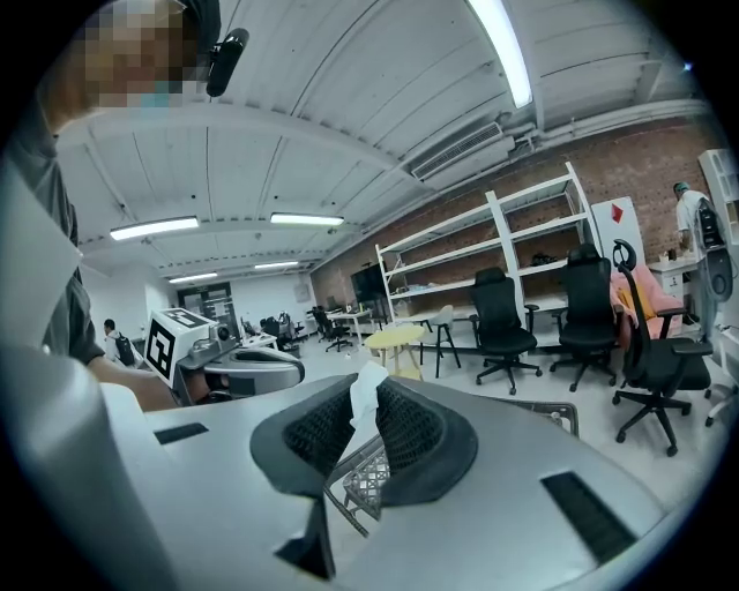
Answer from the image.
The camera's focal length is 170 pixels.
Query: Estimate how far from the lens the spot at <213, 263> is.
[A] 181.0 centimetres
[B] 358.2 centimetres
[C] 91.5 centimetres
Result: [B] 358.2 centimetres
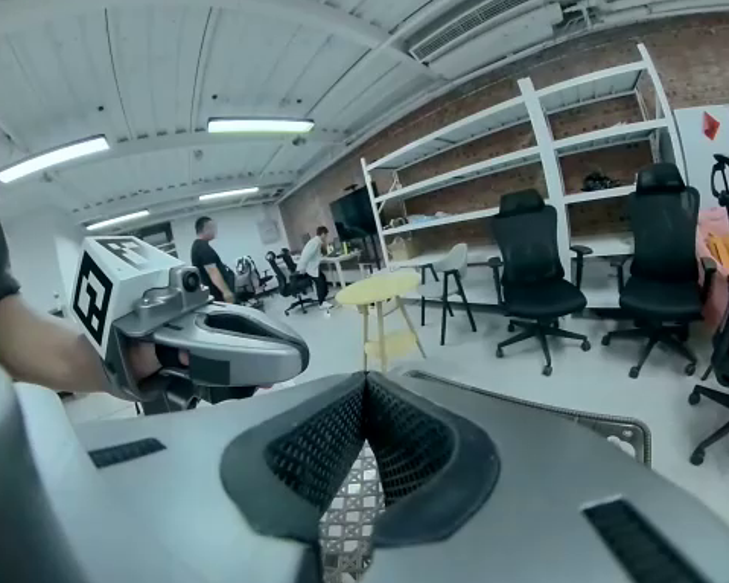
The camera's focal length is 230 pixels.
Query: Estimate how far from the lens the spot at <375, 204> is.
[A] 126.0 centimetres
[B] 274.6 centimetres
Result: [B] 274.6 centimetres
